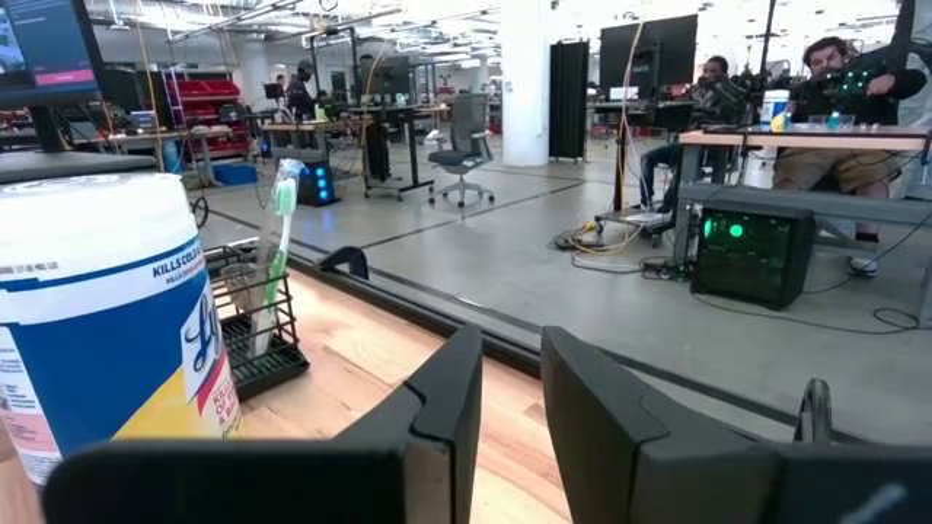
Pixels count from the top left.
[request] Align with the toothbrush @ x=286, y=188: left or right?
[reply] Left.
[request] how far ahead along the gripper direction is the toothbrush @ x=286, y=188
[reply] 29.4cm.
